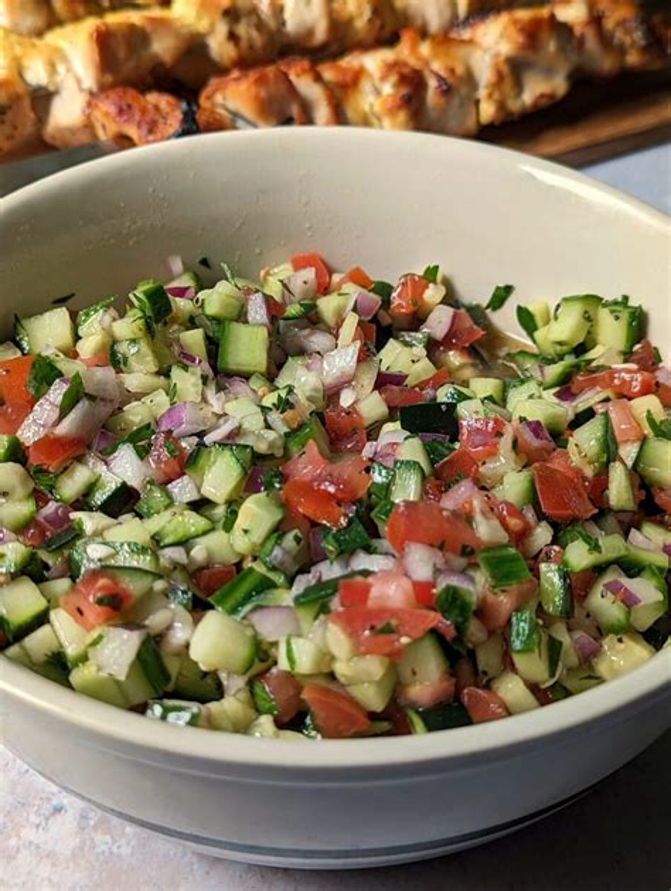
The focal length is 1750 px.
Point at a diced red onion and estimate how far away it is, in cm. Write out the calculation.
Pixel: (44, 412)
Edges: (23, 444), (68, 377)
Apparent size = sqrt((68 - 23)**2 + (444 - 377)**2) = 81 px
Real size ~ 2.1 cm
Distance from the camera = focal length * real size / apparent size = 1750 * 2.1 / 81 = 45.4 cm
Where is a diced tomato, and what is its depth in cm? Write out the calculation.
Pixel: (384, 628)
Edges: (329, 621), (433, 626)
Apparent size = sqrt((433 - 329)**2 + (626 - 621)**2) = 104 px
Real size ~ 2.3 cm
Distance from the camera = focal length * real size / apparent size = 1750 * 2.3 / 104 = 38.7 cm
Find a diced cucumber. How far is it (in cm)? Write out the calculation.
Pixel: (222, 643)
Edges: (194, 631), (254, 657)
Apparent size = sqrt((254 - 194)**2 + (657 - 631)**2) = 65 px
Real size ~ 1.5 cm
Distance from the camera = focal length * real size / apparent size = 1750 * 1.5 / 65 = 40.4 cm
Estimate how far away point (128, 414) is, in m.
0.46
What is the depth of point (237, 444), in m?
0.44
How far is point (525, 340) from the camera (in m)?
0.53
